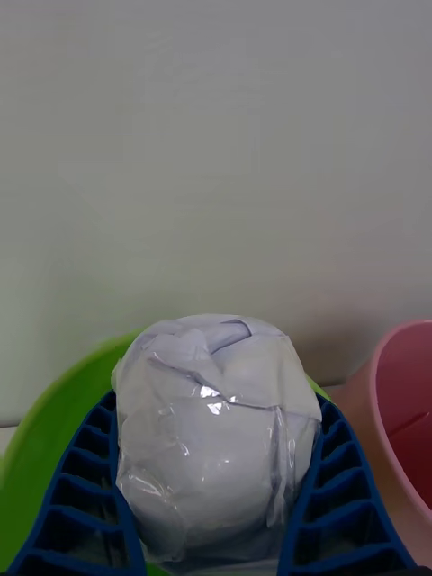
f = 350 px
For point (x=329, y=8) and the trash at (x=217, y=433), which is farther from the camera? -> point (x=329, y=8)
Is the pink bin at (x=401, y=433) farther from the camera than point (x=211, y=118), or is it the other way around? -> the pink bin at (x=401, y=433)
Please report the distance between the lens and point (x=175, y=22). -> 14.9 cm
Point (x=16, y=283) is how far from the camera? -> 23.3 cm
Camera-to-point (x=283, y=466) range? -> 9.1 cm
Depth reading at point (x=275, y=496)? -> 8.9 cm
